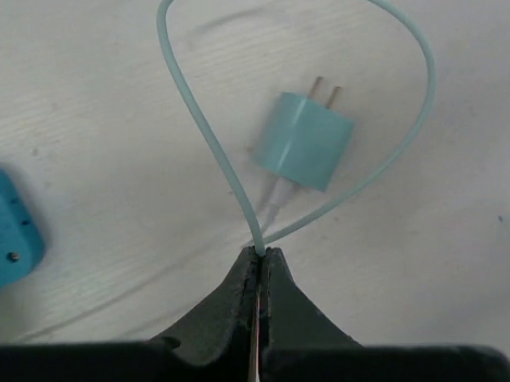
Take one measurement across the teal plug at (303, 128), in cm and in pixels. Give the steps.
Physical span ≈ 4.4 cm
Edge pixels: (272, 114), (345, 149)
Span in pixels = √((345 − 272)² + (149 − 114)²) = 81 px
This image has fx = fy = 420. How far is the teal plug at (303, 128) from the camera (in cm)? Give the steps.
Distance from the camera = focal length × physical span / span in pixels = 420 × 4.4 / 81 = 22.8 cm
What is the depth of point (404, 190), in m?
0.27
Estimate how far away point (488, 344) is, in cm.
29.4
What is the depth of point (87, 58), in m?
0.22
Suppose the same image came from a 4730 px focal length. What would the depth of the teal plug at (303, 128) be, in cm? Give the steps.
Distance from the camera = focal length × physical span / span in pixels = 4730 × 4.4 / 81 = 256.9 cm
